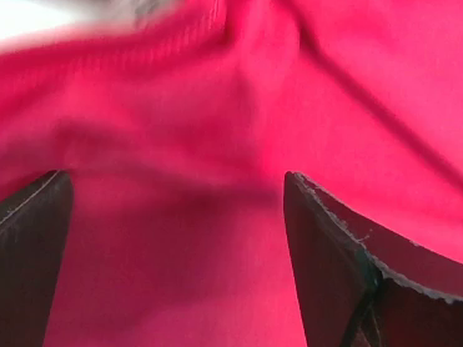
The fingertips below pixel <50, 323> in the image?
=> No.
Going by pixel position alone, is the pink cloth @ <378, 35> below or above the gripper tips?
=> The pink cloth @ <378, 35> appears above the gripper tips in the camera image.
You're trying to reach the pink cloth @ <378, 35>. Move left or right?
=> The lateral correction needed for the pink cloth @ <378, 35> is to the right.
